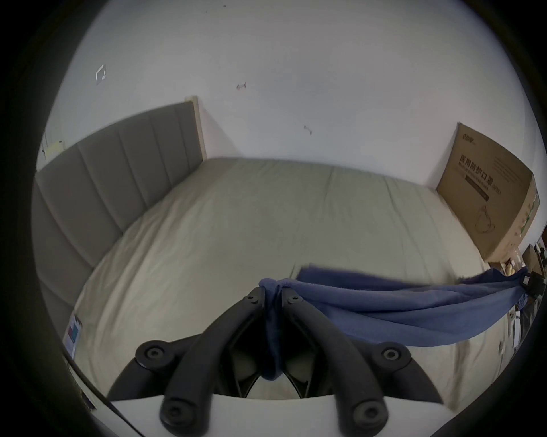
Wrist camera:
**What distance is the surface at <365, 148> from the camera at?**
~70.2 centimeters

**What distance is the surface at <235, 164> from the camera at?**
~77.2 centimeters

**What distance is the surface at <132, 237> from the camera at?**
~38.4 centimeters

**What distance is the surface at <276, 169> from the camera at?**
~71.2 centimeters

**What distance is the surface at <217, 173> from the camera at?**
~69.2 centimeters

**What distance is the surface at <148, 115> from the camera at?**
~40.8 centimeters

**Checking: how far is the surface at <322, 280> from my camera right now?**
~29.2 centimeters

